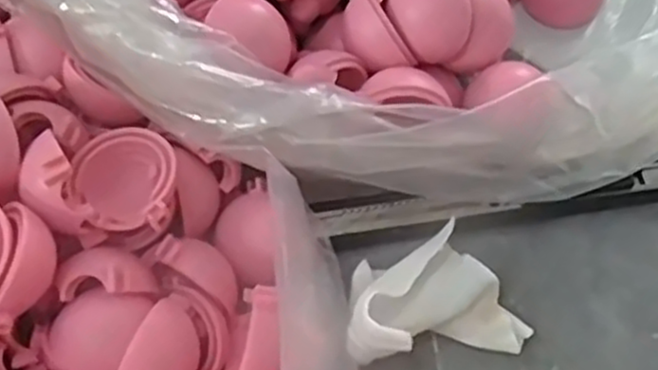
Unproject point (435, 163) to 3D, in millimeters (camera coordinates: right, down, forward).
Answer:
(31, -6, 220)

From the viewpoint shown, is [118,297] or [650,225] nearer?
[118,297]

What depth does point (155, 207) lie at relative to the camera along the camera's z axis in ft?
0.651

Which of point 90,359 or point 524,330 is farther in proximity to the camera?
point 524,330

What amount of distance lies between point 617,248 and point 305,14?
0.124m

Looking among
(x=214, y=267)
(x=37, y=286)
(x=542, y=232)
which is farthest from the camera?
(x=542, y=232)

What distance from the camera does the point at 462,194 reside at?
22.7 centimetres

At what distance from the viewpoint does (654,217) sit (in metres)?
0.243

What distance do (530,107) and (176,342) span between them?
0.121m

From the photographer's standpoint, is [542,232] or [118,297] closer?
[118,297]

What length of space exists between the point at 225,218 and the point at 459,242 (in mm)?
71

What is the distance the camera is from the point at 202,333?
208 mm

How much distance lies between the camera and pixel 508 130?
22.4cm

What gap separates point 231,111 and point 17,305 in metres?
0.071

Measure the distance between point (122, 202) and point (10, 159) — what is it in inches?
1.21

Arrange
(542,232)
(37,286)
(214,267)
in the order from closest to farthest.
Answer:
(37,286) → (214,267) → (542,232)

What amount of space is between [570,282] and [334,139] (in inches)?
3.44

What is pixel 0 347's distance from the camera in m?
0.195

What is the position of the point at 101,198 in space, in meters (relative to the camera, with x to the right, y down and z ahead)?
(-0.062, 0.004, 0.209)

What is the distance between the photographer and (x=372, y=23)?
22.6 cm

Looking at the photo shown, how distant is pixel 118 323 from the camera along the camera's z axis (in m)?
0.194

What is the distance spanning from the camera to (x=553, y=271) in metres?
0.233

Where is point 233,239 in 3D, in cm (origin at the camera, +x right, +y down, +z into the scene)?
(-2.8, 1.6, 22.5)
